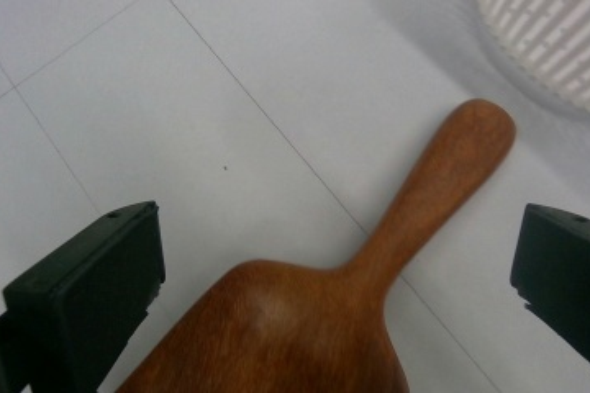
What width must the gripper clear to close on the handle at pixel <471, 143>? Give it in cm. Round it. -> Approx. 2 cm.
